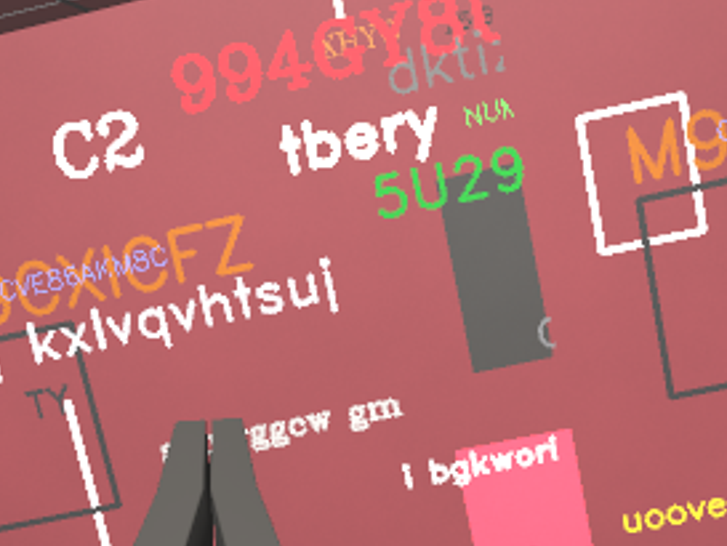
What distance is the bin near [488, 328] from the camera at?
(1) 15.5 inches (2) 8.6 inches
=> 2
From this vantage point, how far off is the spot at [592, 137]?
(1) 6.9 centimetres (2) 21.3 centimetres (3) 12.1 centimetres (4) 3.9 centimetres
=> 2
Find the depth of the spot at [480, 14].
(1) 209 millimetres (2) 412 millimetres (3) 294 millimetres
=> 1
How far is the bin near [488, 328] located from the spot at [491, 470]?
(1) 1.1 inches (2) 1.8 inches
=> 1
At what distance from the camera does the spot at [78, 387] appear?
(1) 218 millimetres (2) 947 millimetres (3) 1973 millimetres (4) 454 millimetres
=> 1
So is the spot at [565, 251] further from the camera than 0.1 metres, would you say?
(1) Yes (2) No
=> 1
